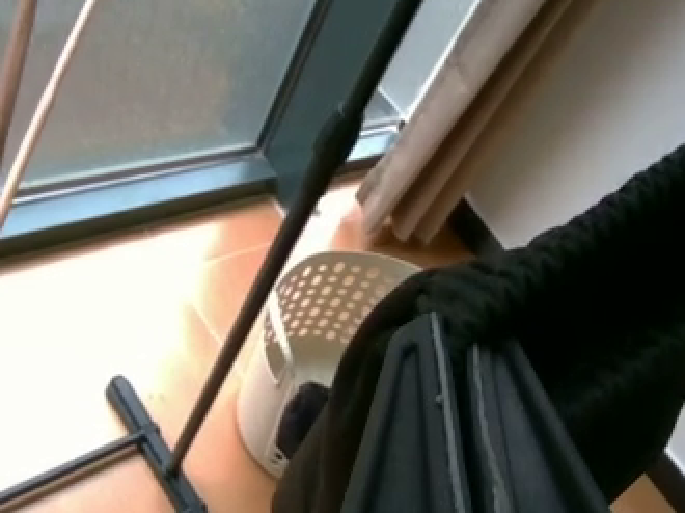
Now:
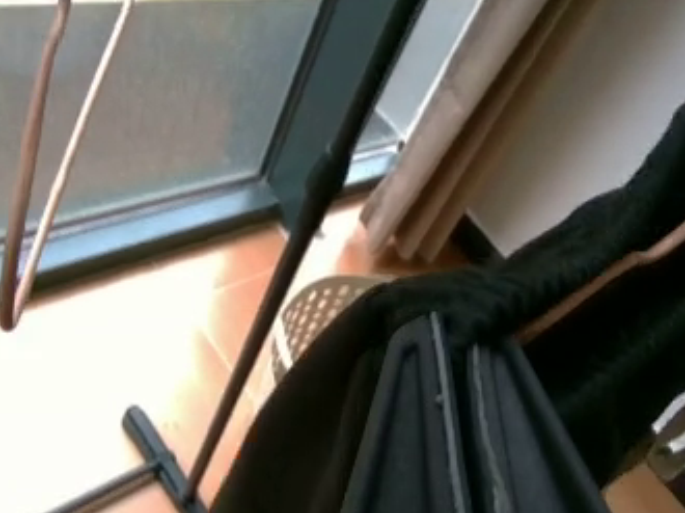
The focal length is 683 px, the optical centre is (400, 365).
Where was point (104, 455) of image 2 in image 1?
[87, 425]
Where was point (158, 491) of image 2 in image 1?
[141, 463]
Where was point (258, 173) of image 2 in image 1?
[255, 145]
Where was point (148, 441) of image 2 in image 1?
[132, 412]
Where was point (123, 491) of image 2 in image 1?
[105, 461]
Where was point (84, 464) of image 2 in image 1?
[65, 433]
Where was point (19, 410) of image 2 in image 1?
[0, 374]
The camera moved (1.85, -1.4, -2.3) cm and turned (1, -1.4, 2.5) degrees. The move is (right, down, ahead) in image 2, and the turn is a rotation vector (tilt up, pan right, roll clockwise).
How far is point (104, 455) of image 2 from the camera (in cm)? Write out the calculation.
Same point in image 1: (87, 425)
Lens distortion: small
With the camera's turn undone = (87, 425) rotated by (-1, 1.4, -2.5) degrees = (110, 449)
Parallax in x = 110 - 104 = 6 px, too small to triangulate
Estimated depth ≈ 123.8 cm
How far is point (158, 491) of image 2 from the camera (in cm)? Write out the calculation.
Same point in image 1: (141, 463)
Lens distortion: small
With the camera's turn undone = (141, 463) rotated by (-1, 1.4, -2.5) degrees = (164, 485)
Parallax in x = 164 - 158 = 6 px, too small to triangulate
Estimated depth ≈ 124.2 cm
